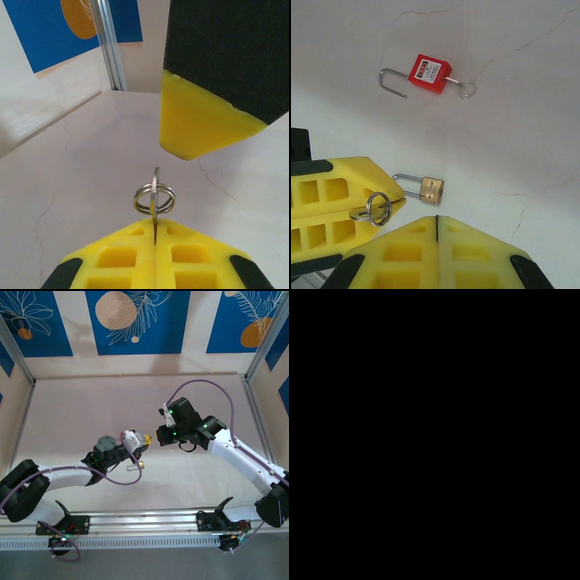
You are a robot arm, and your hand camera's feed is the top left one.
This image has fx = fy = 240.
camera depth of the surface at [4, 41]: 52cm
camera depth of the surface at [246, 77]: 6cm
camera depth of the surface at [236, 125]: 7cm
camera depth of the surface at [115, 28]: 73cm
